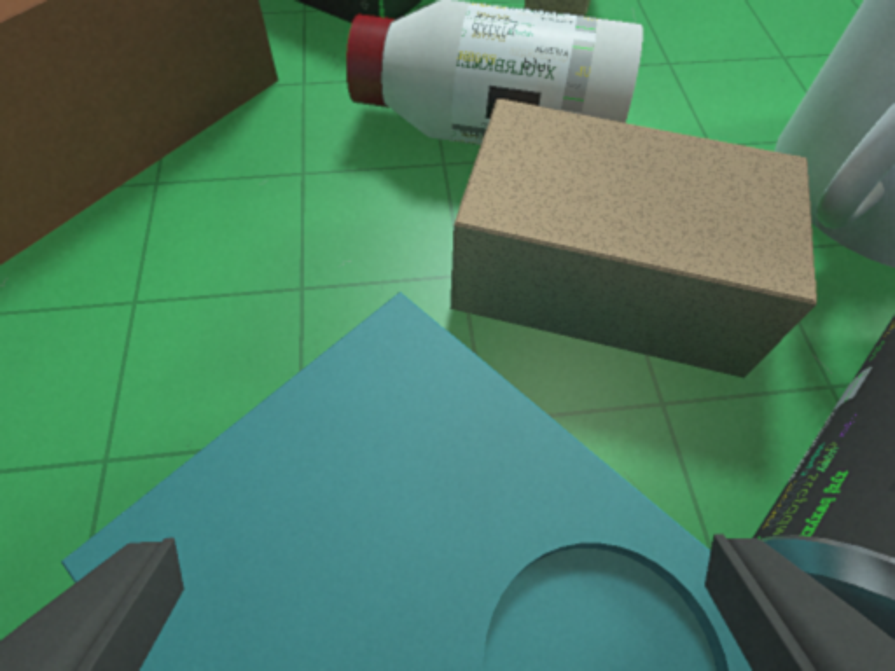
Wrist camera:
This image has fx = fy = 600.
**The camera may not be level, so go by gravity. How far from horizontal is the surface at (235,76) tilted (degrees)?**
Approximately 90 degrees.

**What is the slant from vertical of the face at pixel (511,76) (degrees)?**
Approximately 40 degrees.

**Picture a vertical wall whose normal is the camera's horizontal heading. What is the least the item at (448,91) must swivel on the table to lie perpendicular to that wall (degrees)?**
Approximately 81 degrees.

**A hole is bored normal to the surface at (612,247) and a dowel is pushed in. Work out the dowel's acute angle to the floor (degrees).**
Approximately 88 degrees.

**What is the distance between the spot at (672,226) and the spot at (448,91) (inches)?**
Approximately 4in.

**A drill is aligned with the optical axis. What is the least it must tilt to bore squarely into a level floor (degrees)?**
Approximately 31 degrees.

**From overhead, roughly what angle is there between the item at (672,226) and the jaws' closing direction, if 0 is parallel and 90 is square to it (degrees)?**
Approximately 15 degrees.

